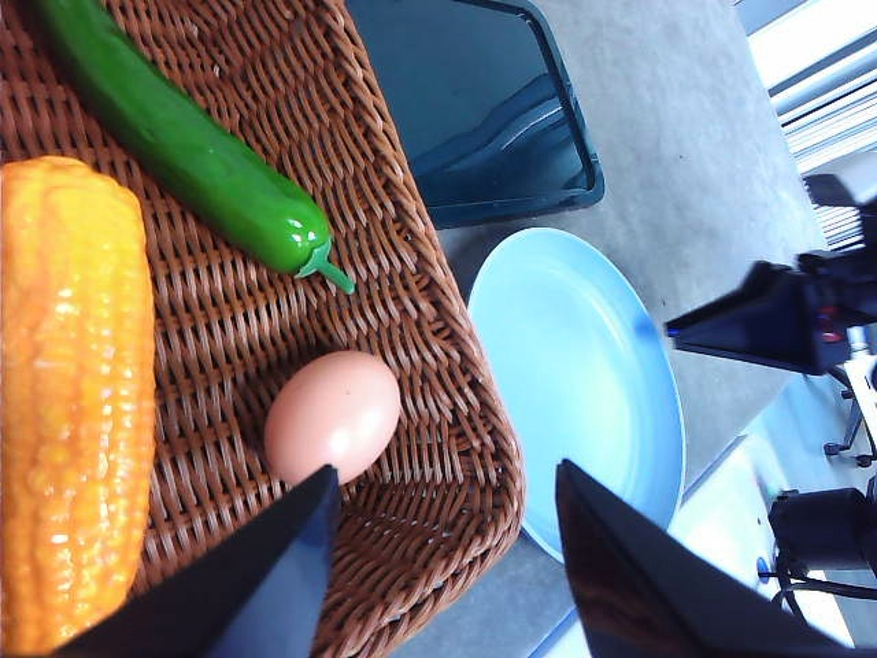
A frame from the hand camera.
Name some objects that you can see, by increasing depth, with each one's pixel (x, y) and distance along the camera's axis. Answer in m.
yellow corn cob: [77, 417], 0.158 m
pink egg: [341, 410], 0.216 m
green chili pepper: [261, 211], 0.227 m
brown wicker basket: [295, 80], 0.260 m
light blue plate: [578, 363], 0.406 m
dark teal tray: [487, 114], 0.408 m

